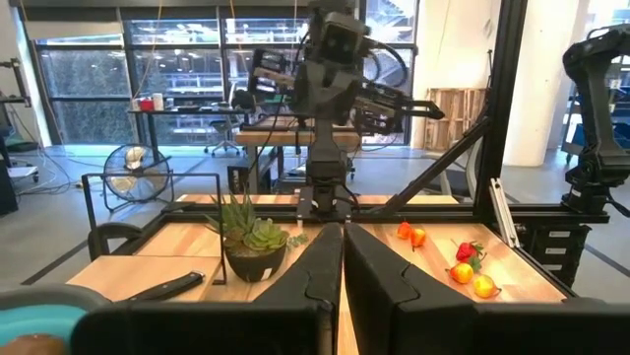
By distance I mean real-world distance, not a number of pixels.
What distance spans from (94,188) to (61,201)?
0.983ft

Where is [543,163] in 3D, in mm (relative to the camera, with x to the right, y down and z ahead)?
(2693, -207, 3747)

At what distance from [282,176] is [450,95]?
2343mm

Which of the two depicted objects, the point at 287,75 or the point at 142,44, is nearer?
the point at 287,75

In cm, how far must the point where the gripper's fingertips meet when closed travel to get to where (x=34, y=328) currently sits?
33.5

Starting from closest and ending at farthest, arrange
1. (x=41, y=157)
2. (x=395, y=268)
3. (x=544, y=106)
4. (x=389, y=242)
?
1. (x=395, y=268)
2. (x=389, y=242)
3. (x=544, y=106)
4. (x=41, y=157)

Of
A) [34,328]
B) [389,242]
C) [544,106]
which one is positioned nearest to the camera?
[34,328]

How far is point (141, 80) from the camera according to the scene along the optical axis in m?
4.009

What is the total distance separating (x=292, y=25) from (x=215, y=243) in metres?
3.616

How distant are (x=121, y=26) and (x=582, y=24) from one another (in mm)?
5248

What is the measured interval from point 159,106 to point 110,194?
3.879 feet

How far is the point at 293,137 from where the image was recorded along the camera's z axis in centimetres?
191.3

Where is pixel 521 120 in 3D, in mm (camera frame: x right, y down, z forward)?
(2259, -661, 3495)

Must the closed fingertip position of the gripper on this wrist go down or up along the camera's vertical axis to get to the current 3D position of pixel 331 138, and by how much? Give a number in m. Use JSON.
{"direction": "up", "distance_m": 0.110}

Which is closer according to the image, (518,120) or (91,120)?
(518,120)

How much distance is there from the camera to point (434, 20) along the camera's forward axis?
3611 mm

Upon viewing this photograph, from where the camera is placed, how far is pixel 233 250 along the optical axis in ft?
1.630

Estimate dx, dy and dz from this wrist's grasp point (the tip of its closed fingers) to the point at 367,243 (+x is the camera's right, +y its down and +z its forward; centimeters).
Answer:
(0.4, -0.2, -2.3)

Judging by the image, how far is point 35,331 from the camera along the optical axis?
28.2 cm

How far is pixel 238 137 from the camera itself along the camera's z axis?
1.944m

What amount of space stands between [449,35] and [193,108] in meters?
3.055

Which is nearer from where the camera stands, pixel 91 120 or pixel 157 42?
pixel 157 42

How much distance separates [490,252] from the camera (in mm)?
598

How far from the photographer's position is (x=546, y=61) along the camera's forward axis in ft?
10.856

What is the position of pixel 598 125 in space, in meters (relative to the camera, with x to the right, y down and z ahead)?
(0.607, -0.118, 0.679)

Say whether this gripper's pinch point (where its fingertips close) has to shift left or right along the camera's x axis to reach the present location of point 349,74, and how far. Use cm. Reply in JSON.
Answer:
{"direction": "right", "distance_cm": 2.7}

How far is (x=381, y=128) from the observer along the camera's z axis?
0.390 metres
